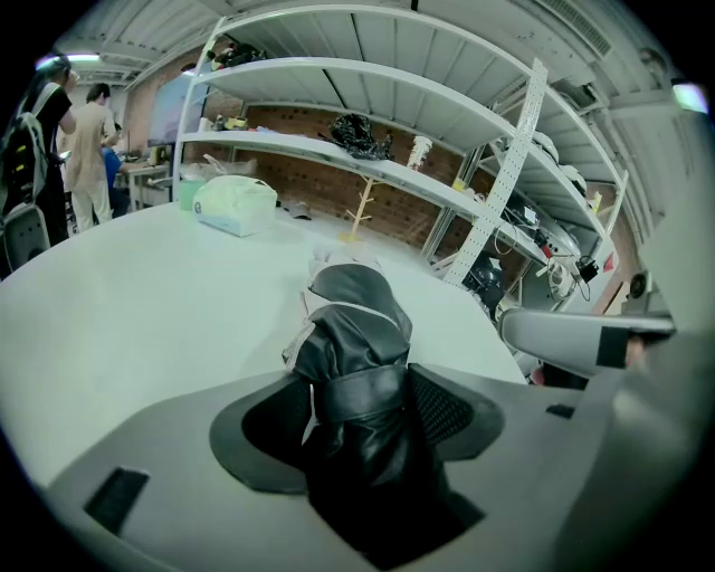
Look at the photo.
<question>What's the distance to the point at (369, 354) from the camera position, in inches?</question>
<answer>3.8</answer>
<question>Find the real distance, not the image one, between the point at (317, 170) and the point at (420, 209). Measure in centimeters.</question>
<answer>89.3</answer>
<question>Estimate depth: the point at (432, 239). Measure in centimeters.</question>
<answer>124.1</answer>
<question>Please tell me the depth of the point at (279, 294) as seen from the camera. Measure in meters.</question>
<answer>0.173</answer>
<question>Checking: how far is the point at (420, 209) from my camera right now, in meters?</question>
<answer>1.253</answer>
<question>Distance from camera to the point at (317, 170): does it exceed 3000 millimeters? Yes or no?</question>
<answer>No.</answer>
